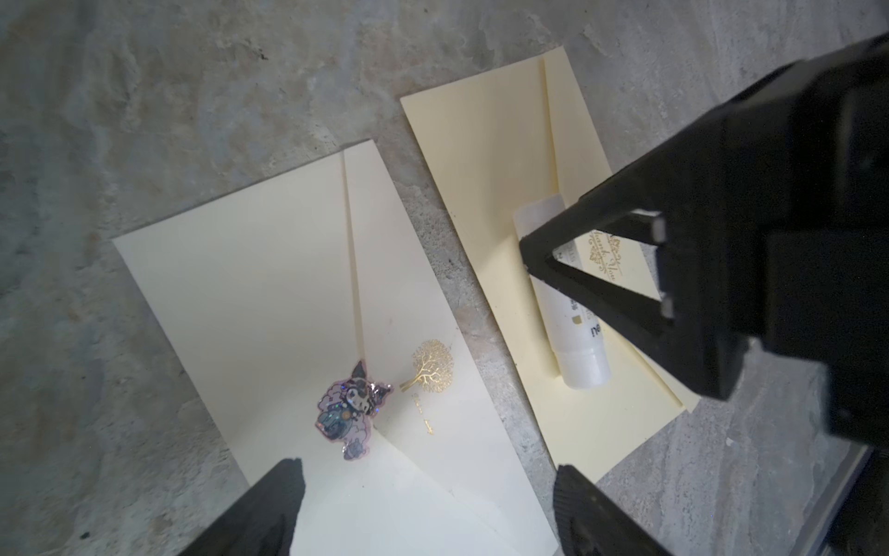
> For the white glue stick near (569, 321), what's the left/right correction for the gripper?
Right: 7.0 cm
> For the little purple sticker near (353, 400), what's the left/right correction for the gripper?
Left: 3.4 cm
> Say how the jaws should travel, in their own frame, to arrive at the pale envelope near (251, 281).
Left: 7.5 cm, up: 3.3 cm and forward: 6.1 cm
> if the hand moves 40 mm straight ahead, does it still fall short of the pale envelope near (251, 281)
Yes
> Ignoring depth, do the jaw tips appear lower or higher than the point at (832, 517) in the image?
Higher
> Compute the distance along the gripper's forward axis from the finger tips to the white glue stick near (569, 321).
6.8 cm
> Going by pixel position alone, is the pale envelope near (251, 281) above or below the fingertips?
Above
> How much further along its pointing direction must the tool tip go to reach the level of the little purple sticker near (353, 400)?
4.7 cm
